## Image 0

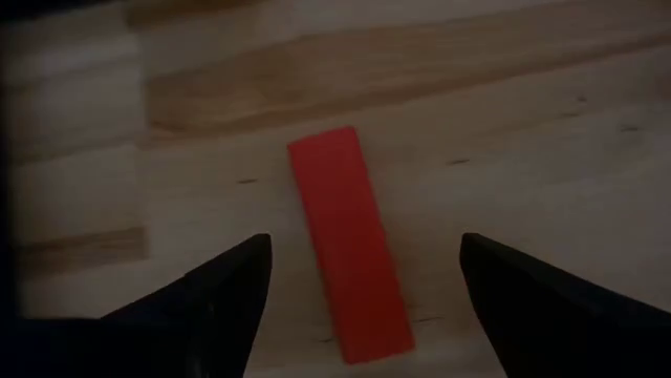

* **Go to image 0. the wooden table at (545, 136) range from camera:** 5.0 inches
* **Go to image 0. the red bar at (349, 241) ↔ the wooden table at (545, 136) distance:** 3.3 inches
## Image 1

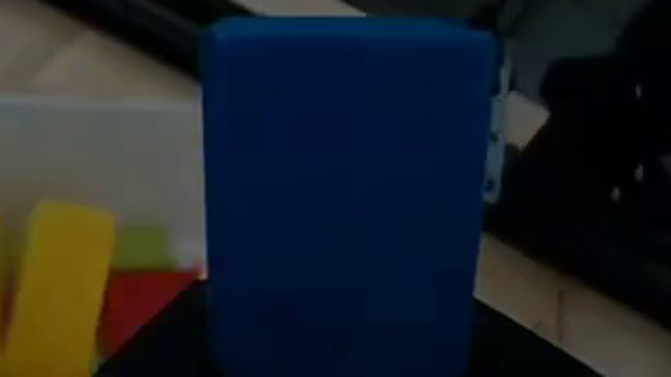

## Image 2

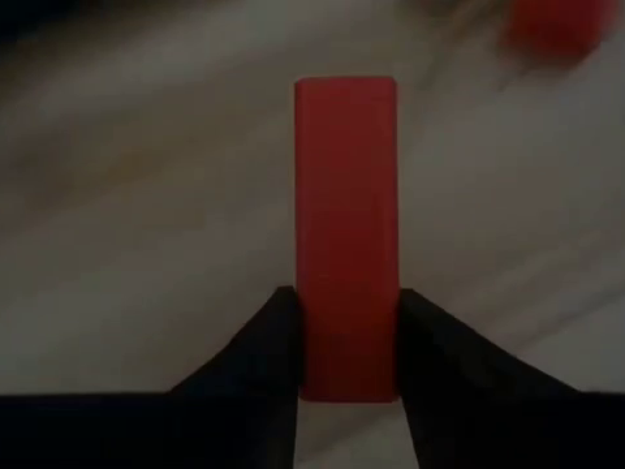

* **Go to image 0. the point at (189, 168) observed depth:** 5.3 inches
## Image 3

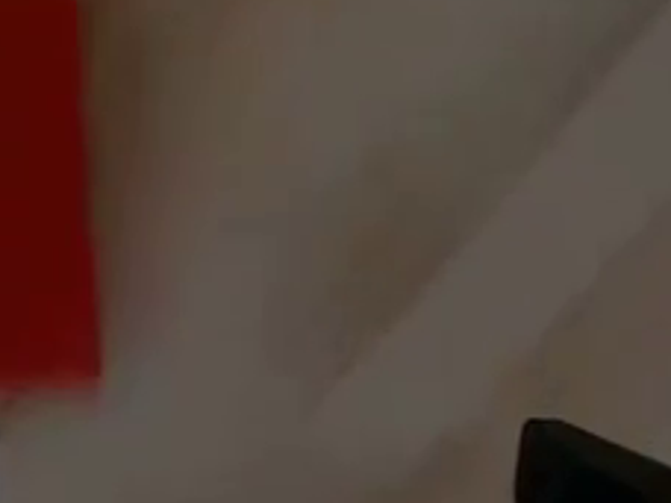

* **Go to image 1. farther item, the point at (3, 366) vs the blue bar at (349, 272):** the point at (3, 366)
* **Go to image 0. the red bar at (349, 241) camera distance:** 4.7 inches
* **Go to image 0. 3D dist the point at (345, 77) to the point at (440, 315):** 3.8 inches
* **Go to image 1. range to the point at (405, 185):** 3.0 inches
